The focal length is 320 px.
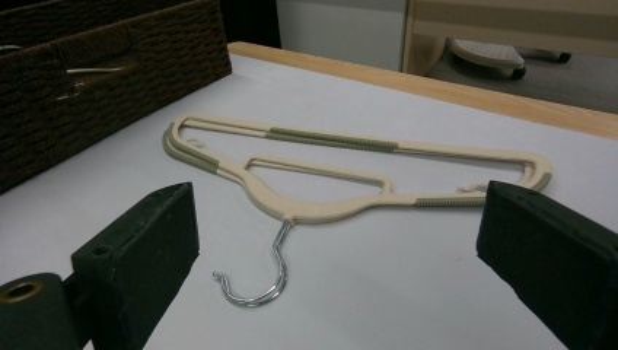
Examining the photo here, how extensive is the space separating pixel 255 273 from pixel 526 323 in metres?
0.185

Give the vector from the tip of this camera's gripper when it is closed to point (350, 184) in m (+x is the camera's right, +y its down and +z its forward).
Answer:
(0.032, 0.003, 0.196)

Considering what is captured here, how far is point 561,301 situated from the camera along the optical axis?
0.227 feet

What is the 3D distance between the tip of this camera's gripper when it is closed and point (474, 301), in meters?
0.163

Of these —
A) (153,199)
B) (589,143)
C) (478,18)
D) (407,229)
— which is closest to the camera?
(153,199)

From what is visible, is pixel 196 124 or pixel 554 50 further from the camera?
pixel 554 50

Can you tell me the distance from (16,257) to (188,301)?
174mm

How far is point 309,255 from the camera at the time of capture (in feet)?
0.823

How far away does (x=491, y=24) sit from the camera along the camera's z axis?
1215 mm

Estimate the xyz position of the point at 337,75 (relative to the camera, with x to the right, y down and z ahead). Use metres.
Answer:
(0.049, -0.168, 0.535)

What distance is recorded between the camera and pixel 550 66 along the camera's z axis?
1.698 meters

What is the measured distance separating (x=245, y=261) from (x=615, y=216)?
296mm

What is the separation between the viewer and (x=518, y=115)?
399mm

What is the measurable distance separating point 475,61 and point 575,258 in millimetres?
1917

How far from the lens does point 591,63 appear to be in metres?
1.675

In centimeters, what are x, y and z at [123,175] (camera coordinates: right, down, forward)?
(-20.5, 0.1, 34.9)

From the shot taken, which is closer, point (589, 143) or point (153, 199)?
point (153, 199)

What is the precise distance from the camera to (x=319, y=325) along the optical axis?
210mm

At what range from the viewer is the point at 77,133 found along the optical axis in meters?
0.377

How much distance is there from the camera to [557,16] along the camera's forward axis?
1083mm

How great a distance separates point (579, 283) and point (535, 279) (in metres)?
0.011

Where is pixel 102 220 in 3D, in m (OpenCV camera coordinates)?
(-0.196, 0.044, 0.299)

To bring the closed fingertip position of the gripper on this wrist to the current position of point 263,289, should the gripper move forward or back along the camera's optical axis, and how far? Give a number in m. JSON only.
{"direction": "forward", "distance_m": 0.121}

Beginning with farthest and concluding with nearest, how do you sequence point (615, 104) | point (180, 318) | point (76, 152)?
point (615, 104) → point (76, 152) → point (180, 318)

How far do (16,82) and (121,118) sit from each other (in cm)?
10.9

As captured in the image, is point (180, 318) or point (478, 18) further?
point (478, 18)

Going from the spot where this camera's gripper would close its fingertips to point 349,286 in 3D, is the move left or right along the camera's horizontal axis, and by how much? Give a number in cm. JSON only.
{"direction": "right", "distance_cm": 2.0}
